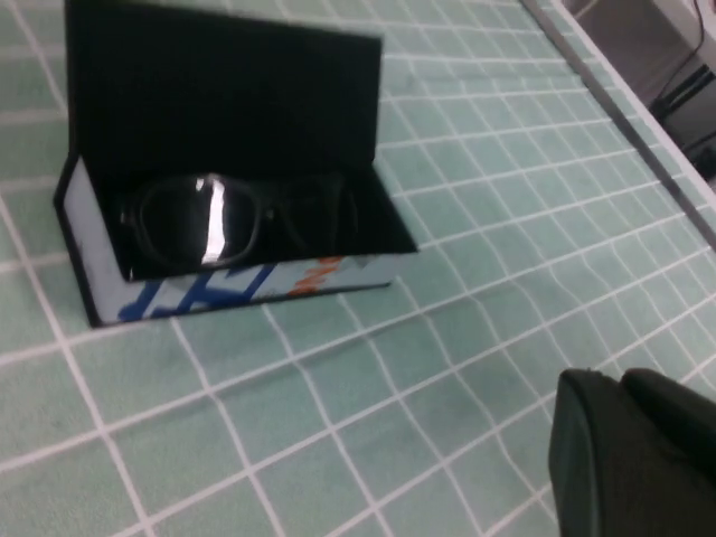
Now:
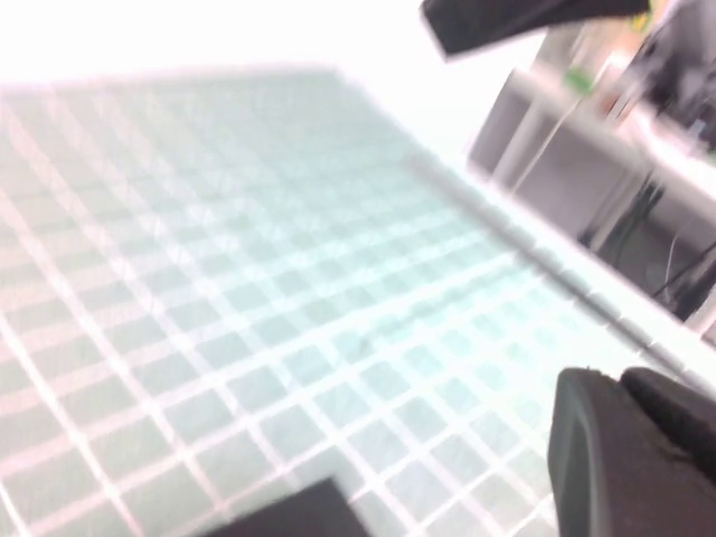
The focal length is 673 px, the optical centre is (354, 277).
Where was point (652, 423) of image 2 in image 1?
on the gripper
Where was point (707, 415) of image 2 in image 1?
on the gripper
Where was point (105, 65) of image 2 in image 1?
out of view
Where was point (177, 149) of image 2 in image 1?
out of view
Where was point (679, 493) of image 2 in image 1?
on the gripper
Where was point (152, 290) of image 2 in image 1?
out of view
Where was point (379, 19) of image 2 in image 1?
out of view
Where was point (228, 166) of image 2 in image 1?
out of view
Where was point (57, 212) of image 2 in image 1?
out of view
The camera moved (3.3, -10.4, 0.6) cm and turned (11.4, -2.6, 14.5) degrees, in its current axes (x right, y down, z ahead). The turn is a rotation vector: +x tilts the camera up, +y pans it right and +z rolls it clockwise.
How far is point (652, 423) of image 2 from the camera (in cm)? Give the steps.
Same point in image 1: it moves with the camera, so can't triangulate
Estimated depth ~ 9.2 cm
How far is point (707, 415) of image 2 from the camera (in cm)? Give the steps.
Same point in image 1: it moves with the camera, so can't triangulate
Estimated depth ~ 9.4 cm
